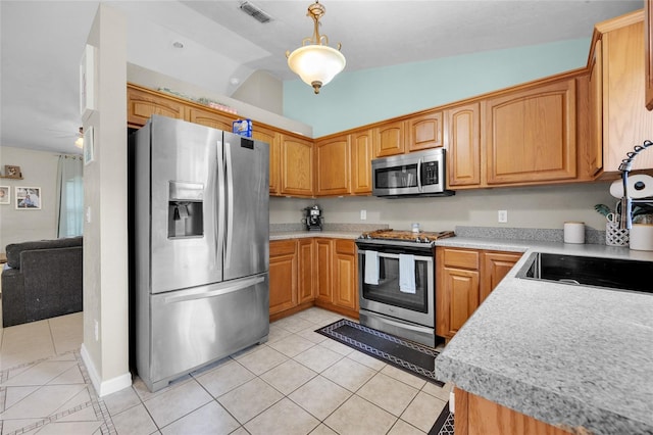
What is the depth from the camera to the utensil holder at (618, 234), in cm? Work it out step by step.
Edges: (616, 221), (616, 246)
Physical span parallel to the image plane ~ 18.5 cm
Span in the image = 246 - 221 = 25 px
Focal length ~ 280 px
Distance from the camera = focal length * physical span / span in the image = 280 * 18.5 / 25 = 207.2 cm
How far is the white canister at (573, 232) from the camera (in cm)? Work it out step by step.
Edges: (574, 221), (574, 244)
Physical span parallel to the image plane ~ 18.1 cm
Span in the image = 244 - 221 = 23 px
Distance from the camera = focal length * physical span / span in the image = 280 * 18.1 / 23 = 220.3 cm
